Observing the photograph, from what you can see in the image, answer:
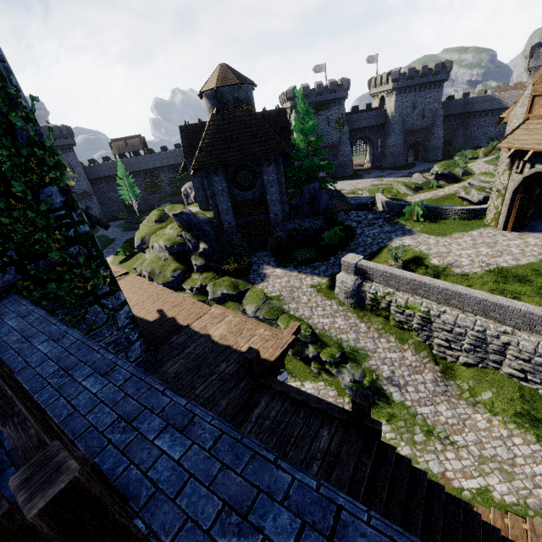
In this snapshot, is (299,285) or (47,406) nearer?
(47,406)

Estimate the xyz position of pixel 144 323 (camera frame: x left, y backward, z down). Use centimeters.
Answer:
(529, -1133, 221)

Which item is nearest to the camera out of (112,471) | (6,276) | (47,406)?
(112,471)

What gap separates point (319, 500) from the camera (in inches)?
77.5

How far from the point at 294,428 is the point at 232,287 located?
1307 cm

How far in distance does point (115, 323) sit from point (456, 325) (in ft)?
46.4

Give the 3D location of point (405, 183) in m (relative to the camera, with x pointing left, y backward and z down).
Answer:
(-16.42, -33.16, -10.72)

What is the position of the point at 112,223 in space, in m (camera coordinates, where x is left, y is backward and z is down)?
(30.51, -52.06, -9.19)

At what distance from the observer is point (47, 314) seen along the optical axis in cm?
497

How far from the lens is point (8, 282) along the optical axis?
604 cm

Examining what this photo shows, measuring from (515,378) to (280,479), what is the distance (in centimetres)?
1437

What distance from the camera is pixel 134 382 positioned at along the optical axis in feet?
10.6

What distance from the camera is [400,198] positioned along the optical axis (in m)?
31.1

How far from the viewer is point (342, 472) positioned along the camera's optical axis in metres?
5.48

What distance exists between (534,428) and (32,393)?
16034 mm

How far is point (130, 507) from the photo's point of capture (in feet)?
6.91

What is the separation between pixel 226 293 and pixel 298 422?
1287 centimetres

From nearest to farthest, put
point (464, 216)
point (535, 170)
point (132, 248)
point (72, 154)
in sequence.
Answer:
point (535, 170), point (464, 216), point (132, 248), point (72, 154)

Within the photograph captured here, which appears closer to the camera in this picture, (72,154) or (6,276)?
(6,276)

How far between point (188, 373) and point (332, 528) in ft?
24.2

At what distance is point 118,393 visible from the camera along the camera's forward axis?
3113 millimetres

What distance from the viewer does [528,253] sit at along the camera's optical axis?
46.0 ft

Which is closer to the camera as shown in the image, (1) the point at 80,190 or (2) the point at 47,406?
(2) the point at 47,406
